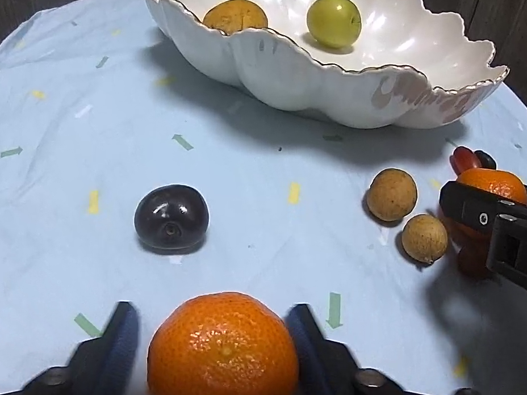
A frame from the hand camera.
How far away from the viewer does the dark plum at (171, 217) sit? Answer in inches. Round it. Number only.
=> 5
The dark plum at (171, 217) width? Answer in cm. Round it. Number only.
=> 3
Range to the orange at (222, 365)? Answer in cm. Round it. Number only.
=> 8
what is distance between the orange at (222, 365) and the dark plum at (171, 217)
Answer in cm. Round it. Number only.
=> 6
